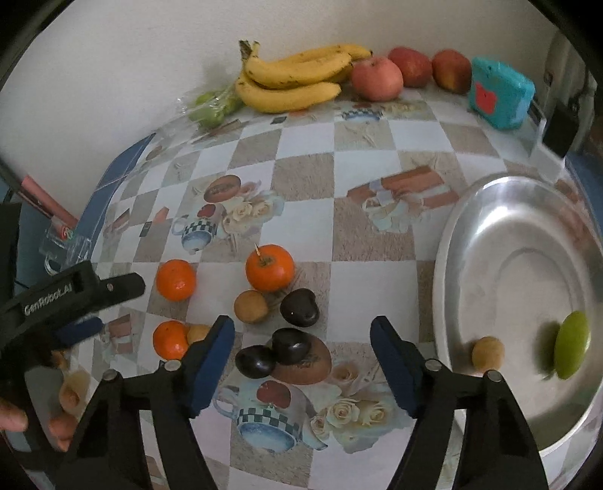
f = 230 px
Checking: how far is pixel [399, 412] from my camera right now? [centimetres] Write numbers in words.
twelve centimetres

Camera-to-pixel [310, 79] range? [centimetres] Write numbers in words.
twenty-four centimetres

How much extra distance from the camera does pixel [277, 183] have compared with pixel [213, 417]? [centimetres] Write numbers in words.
eight centimetres

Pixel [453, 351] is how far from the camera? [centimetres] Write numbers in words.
eleven centimetres

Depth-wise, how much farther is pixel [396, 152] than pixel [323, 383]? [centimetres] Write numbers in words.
six centimetres

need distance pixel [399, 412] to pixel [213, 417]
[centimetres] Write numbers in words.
fourteen centimetres

